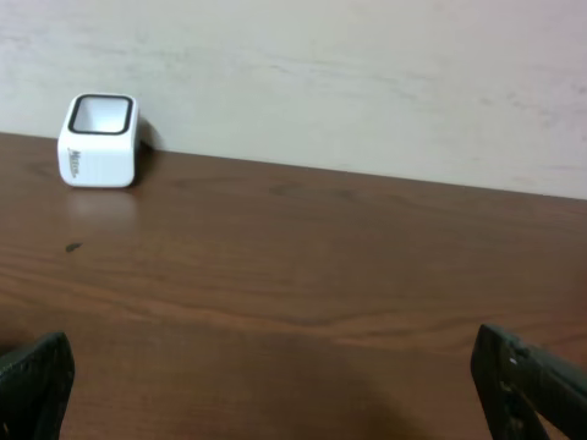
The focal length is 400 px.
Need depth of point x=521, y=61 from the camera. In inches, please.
21.3 in

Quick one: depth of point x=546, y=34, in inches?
20.7 in

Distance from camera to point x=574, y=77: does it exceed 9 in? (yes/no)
yes

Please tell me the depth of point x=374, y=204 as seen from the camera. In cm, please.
53.6 cm

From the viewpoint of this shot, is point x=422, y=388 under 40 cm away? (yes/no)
yes

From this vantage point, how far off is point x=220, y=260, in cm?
38.7 cm

